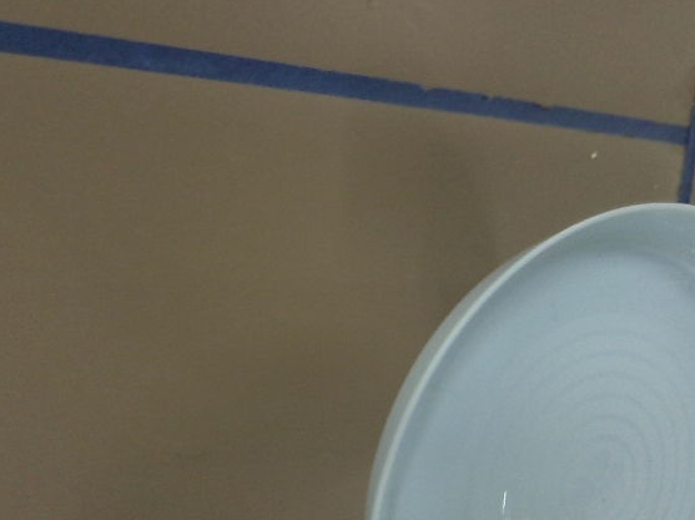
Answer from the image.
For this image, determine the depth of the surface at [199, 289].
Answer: Estimated at 22.1 cm.
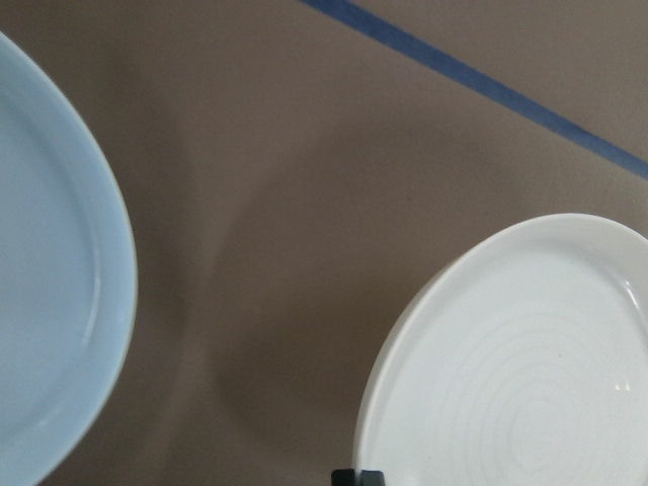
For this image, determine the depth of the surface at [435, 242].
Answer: Estimated at 23.2 cm.
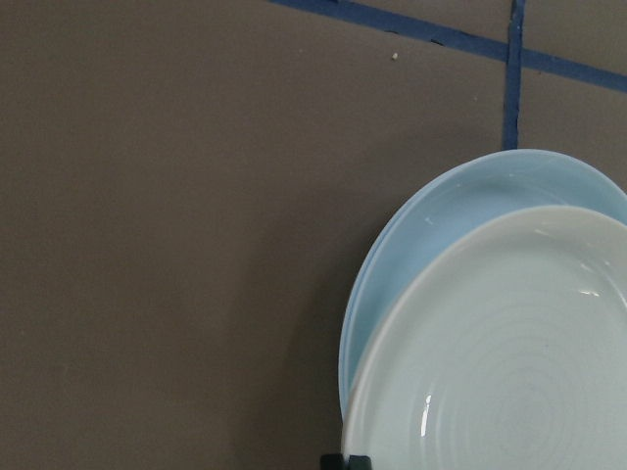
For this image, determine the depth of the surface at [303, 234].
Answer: Estimated at 19.3 cm.
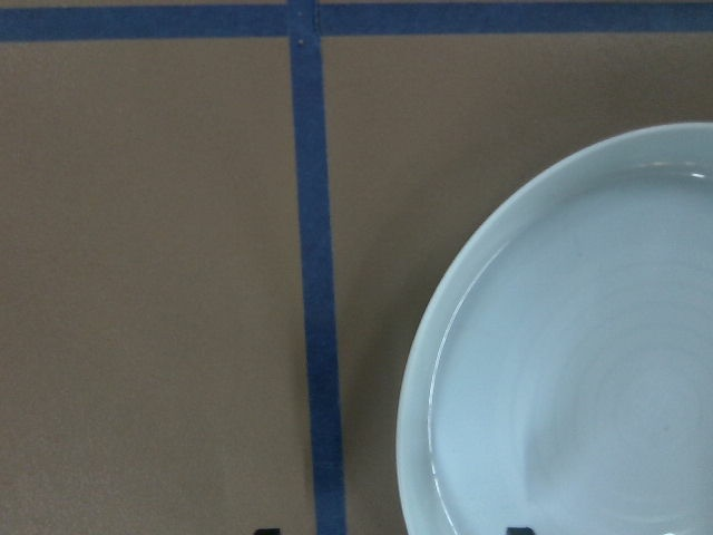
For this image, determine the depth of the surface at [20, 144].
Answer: Estimated at 15.7 cm.
